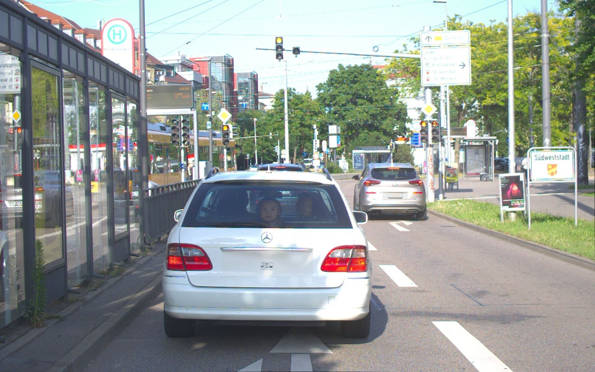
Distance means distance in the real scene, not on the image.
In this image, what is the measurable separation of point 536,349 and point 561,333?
958 millimetres

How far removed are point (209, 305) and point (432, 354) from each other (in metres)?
1.98

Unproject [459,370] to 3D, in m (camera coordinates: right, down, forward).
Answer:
(1.25, 1.42, 8.09)

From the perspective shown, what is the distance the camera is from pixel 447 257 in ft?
58.6

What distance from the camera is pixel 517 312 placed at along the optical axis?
11.3m

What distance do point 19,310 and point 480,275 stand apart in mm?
7914

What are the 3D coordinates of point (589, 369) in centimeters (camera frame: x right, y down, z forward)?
(224, 142, 809)

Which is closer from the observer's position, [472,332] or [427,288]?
[472,332]

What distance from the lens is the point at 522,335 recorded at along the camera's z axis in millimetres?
9756

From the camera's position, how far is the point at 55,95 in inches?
383

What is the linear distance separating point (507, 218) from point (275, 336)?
62.1 ft

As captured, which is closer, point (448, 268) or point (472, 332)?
point (472, 332)

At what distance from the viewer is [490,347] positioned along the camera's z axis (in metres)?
9.10

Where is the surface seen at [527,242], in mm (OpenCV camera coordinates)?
(4554, 1170, 20845)

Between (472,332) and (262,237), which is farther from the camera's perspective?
(472,332)

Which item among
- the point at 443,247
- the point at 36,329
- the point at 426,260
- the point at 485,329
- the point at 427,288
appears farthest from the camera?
the point at 443,247

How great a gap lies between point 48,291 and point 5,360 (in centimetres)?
131

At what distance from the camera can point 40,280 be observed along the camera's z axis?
8.71 metres

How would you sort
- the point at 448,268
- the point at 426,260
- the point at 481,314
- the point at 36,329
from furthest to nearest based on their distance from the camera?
1. the point at 426,260
2. the point at 448,268
3. the point at 481,314
4. the point at 36,329

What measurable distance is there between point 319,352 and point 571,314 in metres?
3.61

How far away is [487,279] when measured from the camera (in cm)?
1461

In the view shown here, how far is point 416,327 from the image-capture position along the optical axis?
1014cm

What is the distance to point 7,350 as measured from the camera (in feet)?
25.7
